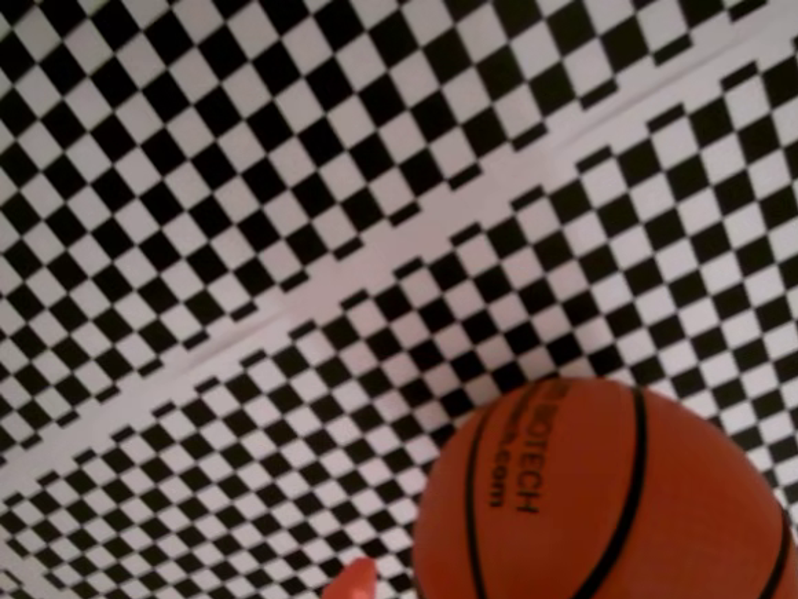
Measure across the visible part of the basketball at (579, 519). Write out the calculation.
Real size ≈ 5.0 cm
Opposite edges: (418, 519), (787, 519)
Apparent size = 787 - 418 = 369 px
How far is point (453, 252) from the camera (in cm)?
9.1
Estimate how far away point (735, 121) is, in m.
0.081
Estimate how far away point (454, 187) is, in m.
0.087
